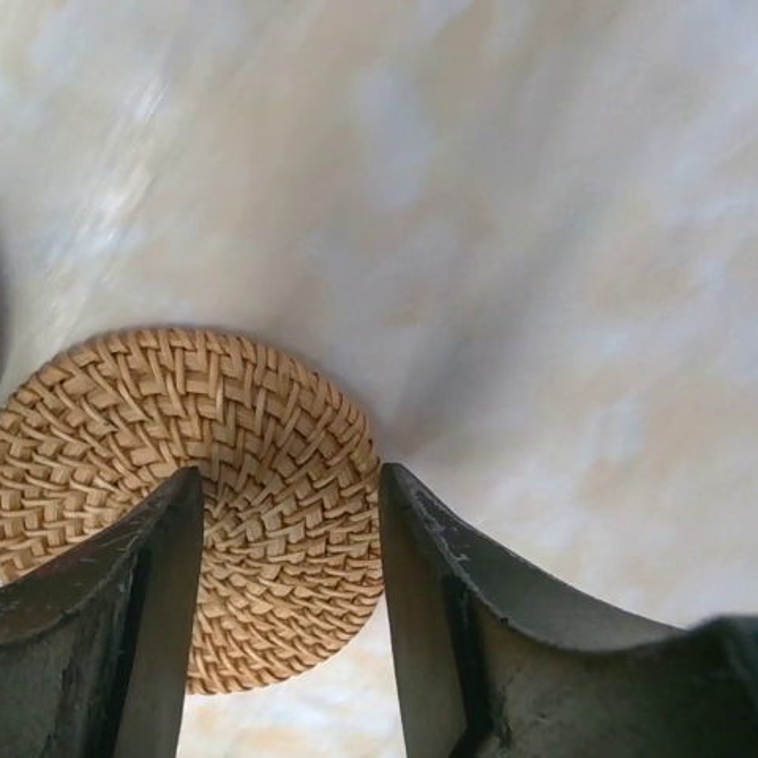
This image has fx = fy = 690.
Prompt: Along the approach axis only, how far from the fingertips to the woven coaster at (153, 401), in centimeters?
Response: 1

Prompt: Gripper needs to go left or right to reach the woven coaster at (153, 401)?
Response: left

